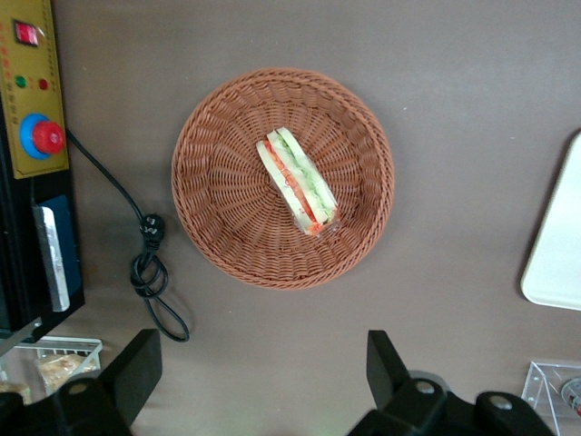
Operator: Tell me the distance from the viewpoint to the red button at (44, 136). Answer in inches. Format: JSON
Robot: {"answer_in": 17.4}
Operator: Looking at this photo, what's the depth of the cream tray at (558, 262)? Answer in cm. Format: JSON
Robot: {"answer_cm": 51.0}
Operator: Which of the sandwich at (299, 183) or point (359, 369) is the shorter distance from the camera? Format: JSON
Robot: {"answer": "sandwich at (299, 183)"}
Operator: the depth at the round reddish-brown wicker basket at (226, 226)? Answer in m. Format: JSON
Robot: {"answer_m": 0.527}
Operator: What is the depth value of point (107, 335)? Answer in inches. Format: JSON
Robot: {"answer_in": 24.3}
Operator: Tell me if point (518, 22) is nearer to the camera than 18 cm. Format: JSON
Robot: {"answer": false}
